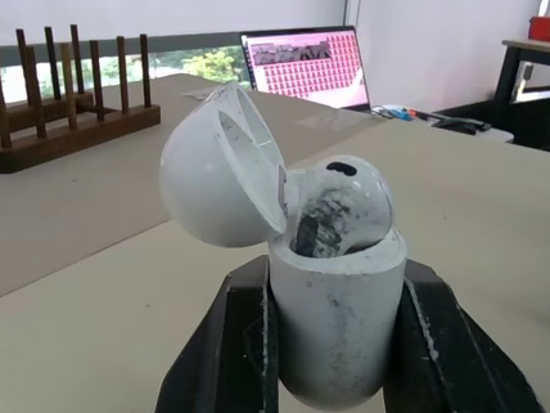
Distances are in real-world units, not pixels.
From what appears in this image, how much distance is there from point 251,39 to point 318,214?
1013mm

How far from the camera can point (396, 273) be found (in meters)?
0.071

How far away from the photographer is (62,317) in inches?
9.62

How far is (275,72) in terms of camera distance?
105.2 cm

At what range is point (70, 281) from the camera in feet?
0.894

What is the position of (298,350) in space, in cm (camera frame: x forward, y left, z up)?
(7.4, -0.4, -2.1)

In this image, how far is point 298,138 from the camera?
539 mm

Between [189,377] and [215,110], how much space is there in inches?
1.40

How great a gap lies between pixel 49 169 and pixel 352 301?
404 millimetres

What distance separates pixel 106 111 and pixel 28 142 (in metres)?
0.136

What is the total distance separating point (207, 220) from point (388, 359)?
3.5 cm

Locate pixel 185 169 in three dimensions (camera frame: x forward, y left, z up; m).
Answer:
(0.068, 0.012, 0.005)

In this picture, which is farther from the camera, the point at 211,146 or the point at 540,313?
the point at 540,313

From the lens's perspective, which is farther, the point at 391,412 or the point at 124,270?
the point at 124,270

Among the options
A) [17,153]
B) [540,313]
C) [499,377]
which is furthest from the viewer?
[17,153]

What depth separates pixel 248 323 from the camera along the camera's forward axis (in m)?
0.070

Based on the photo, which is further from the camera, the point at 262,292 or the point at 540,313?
the point at 540,313

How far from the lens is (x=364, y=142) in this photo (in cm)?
54.6

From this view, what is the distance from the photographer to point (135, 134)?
0.517 m

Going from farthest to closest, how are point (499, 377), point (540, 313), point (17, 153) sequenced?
1. point (17, 153)
2. point (540, 313)
3. point (499, 377)

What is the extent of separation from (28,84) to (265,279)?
1.611ft

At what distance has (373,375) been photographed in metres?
0.075

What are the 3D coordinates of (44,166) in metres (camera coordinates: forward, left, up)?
(0.425, 0.191, 0.033)
